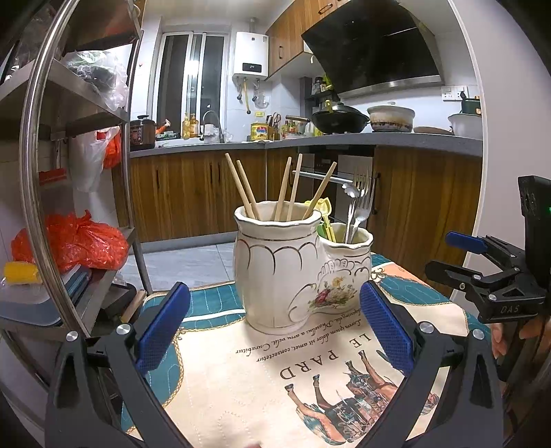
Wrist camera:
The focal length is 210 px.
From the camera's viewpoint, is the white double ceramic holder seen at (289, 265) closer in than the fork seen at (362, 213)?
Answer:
yes
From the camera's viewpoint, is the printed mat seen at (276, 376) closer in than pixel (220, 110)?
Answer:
yes
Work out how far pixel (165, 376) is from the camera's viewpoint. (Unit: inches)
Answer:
Maybe 6 inches.
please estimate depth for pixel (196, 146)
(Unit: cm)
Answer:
Depth: 137 centimetres.
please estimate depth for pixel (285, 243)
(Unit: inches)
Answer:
It's 7 inches away.
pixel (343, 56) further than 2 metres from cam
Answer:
no
